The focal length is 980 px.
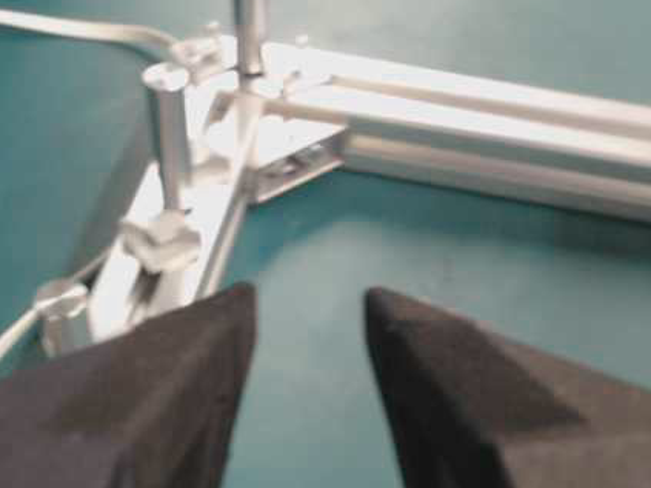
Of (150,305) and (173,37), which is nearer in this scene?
(150,305)

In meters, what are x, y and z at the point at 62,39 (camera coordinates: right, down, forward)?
(-0.110, -0.086, 0.409)

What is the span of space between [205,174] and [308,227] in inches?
1.94

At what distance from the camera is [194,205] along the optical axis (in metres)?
0.31

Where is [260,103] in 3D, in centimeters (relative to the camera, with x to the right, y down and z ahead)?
(-2.3, -4.9, 34.5)

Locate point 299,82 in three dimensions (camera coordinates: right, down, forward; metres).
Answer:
(-0.009, -0.058, 0.350)

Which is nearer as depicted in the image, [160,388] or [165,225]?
[160,388]

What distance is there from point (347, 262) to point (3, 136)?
0.14 m

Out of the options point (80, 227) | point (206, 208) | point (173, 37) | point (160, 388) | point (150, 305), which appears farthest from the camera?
point (173, 37)

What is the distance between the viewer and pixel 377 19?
16.96 inches

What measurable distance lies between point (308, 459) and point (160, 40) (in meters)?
0.20

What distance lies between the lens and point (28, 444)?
80mm

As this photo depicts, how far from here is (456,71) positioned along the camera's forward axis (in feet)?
1.34

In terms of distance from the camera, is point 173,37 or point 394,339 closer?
point 394,339

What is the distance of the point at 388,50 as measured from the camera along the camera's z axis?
41.7cm

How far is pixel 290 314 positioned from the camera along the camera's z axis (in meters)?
0.32

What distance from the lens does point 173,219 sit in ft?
0.98

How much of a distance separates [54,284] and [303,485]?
102mm

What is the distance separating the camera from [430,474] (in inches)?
4.59

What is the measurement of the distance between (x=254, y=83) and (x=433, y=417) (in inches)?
10.11

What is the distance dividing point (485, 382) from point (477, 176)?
0.26 m

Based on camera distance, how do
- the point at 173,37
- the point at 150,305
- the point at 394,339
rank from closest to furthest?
the point at 394,339 → the point at 150,305 → the point at 173,37

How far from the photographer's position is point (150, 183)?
1.023 feet
